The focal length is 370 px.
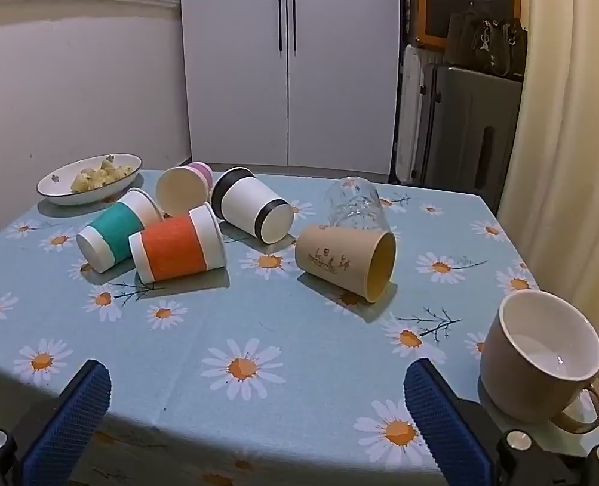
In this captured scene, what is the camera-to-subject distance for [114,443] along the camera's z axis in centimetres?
24.6

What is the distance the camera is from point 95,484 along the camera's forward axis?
0.339 meters

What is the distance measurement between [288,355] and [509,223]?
119.6 cm

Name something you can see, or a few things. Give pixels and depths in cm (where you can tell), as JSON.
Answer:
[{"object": "clear glass", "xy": [356, 205]}, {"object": "beige mug", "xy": [537, 360]}, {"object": "orange-sleeved cup", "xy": [177, 250], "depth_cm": 34.7}, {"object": "black-banded white cup", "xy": [254, 205], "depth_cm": 42.6}, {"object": "pink cup", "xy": [185, 187], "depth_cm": 47.9}, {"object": "teal-sleeved cup", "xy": [116, 232], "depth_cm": 36.9}]

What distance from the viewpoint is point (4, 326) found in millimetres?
287

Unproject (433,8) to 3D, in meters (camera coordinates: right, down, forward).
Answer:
(0.528, -0.876, 1.106)

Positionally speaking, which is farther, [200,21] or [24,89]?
[200,21]

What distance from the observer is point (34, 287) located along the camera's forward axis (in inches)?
13.65

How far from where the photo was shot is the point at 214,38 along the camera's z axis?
1.498m

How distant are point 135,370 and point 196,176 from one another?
28.5 cm

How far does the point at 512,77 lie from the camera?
101.0 centimetres

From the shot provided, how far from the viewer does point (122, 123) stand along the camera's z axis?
1.215 metres

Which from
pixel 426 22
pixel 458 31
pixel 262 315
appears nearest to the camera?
pixel 262 315

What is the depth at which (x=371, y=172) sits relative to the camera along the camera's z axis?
1756mm

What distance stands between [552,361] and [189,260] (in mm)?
354

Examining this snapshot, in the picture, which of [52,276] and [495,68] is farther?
[495,68]

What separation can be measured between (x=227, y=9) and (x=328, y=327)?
1631 mm

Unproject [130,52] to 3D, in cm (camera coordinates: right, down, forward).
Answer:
(-62.6, -75.2, 117.3)
